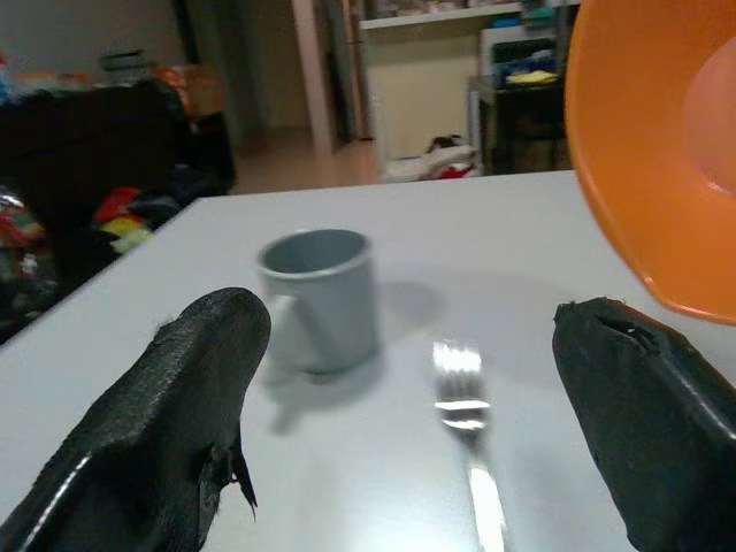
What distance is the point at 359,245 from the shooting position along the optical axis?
36.2 centimetres

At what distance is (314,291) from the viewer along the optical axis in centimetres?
30.5

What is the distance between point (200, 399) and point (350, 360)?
278mm

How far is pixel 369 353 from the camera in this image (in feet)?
1.154

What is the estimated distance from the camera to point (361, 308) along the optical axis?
326 millimetres

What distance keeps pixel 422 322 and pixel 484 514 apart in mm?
177

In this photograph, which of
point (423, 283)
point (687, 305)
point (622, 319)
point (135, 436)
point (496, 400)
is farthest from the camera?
point (423, 283)

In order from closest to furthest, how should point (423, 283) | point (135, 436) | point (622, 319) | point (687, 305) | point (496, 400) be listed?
point (135, 436) < point (622, 319) < point (687, 305) < point (496, 400) < point (423, 283)

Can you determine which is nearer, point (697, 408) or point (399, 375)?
point (697, 408)

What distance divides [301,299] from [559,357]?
8.94 inches

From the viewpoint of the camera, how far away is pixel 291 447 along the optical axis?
0.934 feet

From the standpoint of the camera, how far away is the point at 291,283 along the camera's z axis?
301 mm

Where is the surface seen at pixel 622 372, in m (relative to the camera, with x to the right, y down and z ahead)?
(0.041, 0.016, 0.076)

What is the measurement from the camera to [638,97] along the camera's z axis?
0.729ft

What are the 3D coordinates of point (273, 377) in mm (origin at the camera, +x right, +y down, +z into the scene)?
(-72, 75, 343)

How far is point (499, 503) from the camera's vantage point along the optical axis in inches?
9.19

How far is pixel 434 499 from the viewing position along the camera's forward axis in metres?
0.242

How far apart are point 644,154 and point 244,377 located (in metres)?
0.225

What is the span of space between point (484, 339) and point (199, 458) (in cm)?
30.9

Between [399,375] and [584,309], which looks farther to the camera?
[399,375]

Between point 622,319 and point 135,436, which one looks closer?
point 135,436

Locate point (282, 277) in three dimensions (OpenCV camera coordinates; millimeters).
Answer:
(-57, 1, 300)
